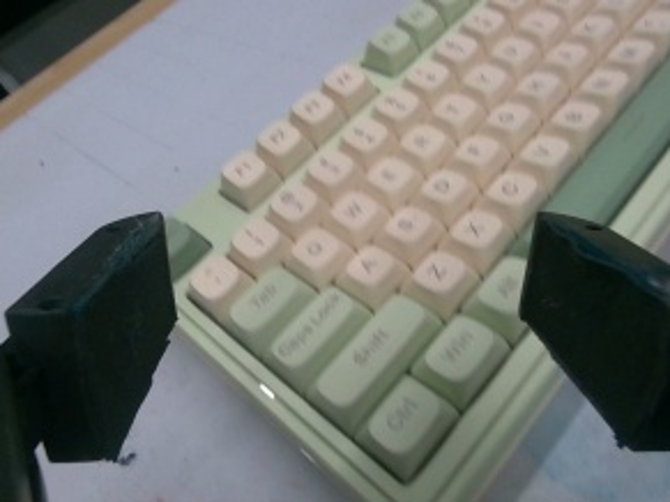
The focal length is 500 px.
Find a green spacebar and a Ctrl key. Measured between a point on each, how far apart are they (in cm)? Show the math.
Green spacebar: at (602, 183), depth ≈ 15.0 cm
Ctrl key: at (408, 424), depth ≈ 12.4 cm
Offset across the image ≈ 9.1 cm
Depth offset = 15.0 − 12.4 = 2.6 cm
Total distance = √(offset across the image² + depth offset²) = √(9.1² + 2.6²) = 9.5 cm
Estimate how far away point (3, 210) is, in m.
0.287
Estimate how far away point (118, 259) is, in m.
0.084
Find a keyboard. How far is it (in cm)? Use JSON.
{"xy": [509, 109], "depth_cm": 17.6}
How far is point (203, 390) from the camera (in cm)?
18.1
